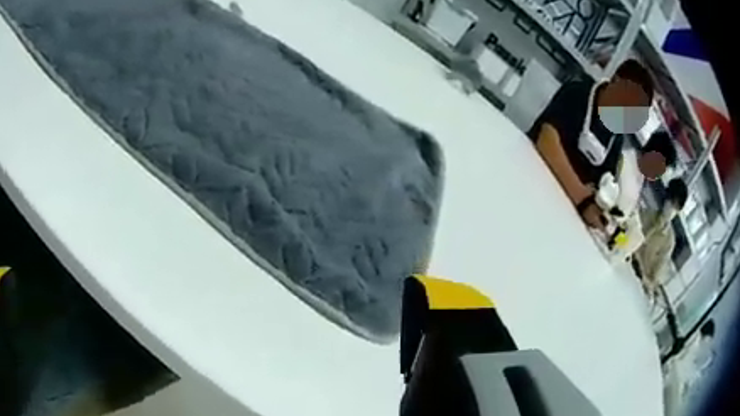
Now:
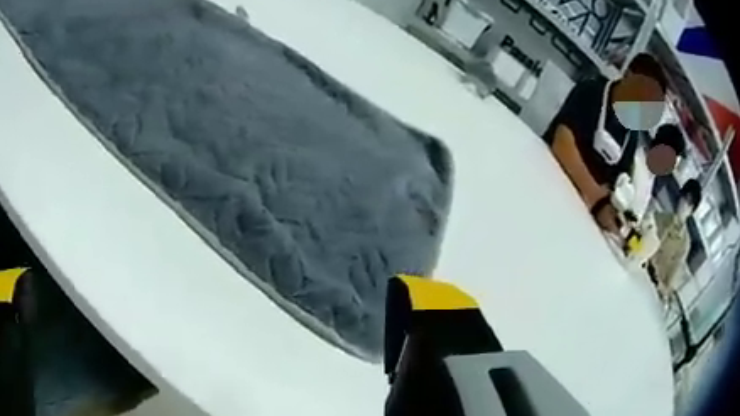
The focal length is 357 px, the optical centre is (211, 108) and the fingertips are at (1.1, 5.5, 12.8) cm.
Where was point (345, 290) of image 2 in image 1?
[350, 276]
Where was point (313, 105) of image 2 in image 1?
[309, 101]
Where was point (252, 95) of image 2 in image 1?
[251, 90]
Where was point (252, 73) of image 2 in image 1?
[250, 69]
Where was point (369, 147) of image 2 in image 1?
[364, 142]
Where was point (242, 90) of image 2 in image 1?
[242, 85]
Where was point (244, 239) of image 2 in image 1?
[255, 228]
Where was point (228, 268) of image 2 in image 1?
[241, 256]
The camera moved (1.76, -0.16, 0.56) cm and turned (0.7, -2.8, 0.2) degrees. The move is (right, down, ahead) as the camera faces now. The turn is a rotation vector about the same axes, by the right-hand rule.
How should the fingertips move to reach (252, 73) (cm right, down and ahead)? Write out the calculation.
Match in image 1: (250, 69)
Lens distortion: small
Corrected for the turn = (250, 69) rotated by (-0.7, 2.8, -0.2) degrees = (268, 73)
Disparity in x = 268 - 252 = 16 px
Pixels from centre = 268 - 211 = 57 px
Depth = (focal length * move right - pixels from centre * move ahead) / disparity = (357 * 1.76 - 57 * 0.56) / 16 = (628.32 - 31.92) / 16 = 596.4 / 16 = 37.3 cm
Right of the camera = (x - centre x) * depth / focal length = (252 - 211) * 37.3 / 357 = 4.3 cm
Down from the camera = (y - centre y) * depth / focal length = (73 - 108) * 37.3 / 357 = -3.7 cm
From the fingertips = (right, down, depth) - fingertips = (4.3, -3.7, 37.3) - (1.1, 5.5, 12.8) = (3.2, -9.2, 24.5) cm
Between the fingers? no
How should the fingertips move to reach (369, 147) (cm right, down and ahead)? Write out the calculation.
Match in image 1: (364, 142)
Lens distortion: small
Corrected for the turn = (364, 142) rotated by (-0.7, 2.8, -0.2) degrees = (385, 147)
Disparity in x = 385 - 369 = 16 px
Pixels from centre = 385 - 211 = 174 px
Depth = (focal length * move right - pixels from centre * move ahead) / disparity = (357 * 1.76 - 174 * 0.56) / 16 = (628.32 - 97.44) / 16 = 530.88 / 16 = 33.2 cm
Right of the camera ≈ 15.8 cm
Down from the camera ≈ 3.9 cm
From the fingertips = (right, down, depth) - fingertips = (15.8, 3.9, 33.2) - (1.1, 5.5, 12.8) = (14.7, -1.6, 20.4) cm
Between the fingers? no
